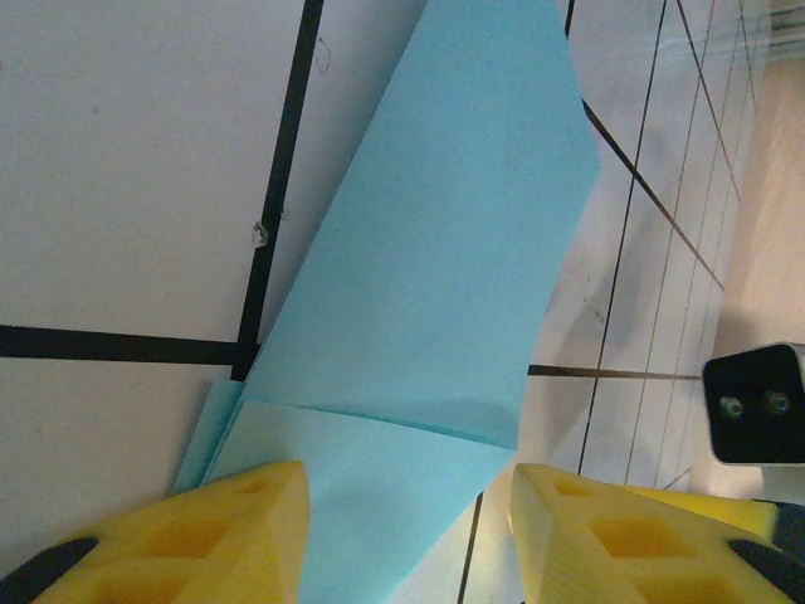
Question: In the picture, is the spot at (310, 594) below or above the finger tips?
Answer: Below

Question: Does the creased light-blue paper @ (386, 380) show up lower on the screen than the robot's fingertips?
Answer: No

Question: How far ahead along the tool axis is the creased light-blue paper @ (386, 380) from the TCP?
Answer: Approx. 2.4 centimeters

